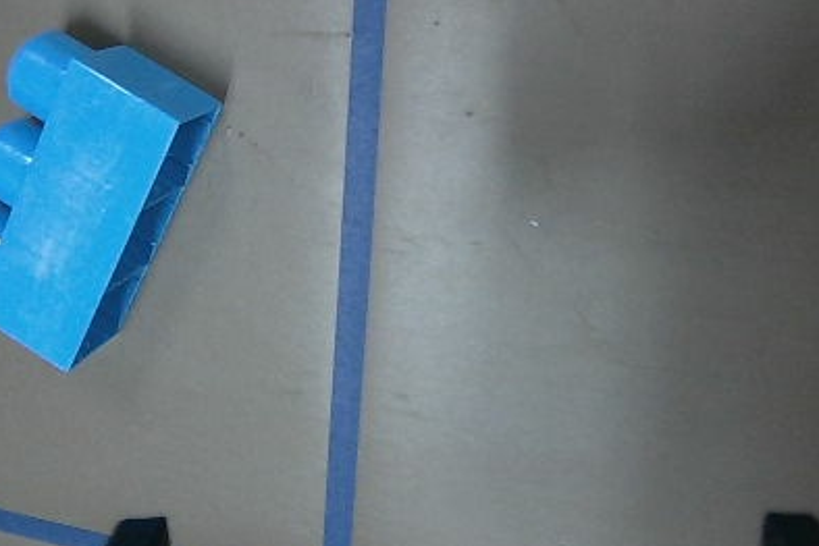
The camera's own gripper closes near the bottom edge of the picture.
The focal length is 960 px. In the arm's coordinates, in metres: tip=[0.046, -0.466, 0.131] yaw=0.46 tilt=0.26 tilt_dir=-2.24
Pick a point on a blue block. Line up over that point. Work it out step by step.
Blue block: at (88, 183)
Spot straight below the gripper: (544, 274)
Gap right in the picture ≈ -0.132 m
Gap up in the picture ≈ 0.032 m
Picture right, in the arm's axes = (cos(yaw), sin(yaw)) = (cos(0.46), sin(0.46)) = (0.896, 0.444)
Picture up, in the arm's axes = (-sin(yaw), cos(yaw)) = (-0.444, 0.896)
Move = gap right · picture right + gap up · picture up = -0.132 · (0.896, 0.444) + 0.032 · (-0.444, 0.896) = (-0.132, -0.030) m
Goal = tip + move = (0.046, -0.466) + (-0.132, -0.030) = (-0.086, -0.496) m
Length of the move = √((-0.132)² + (-0.030)²) = 0.135 m
Lined up before moving (within 0.02 m)? 0.135 ≥ 0.02, so no
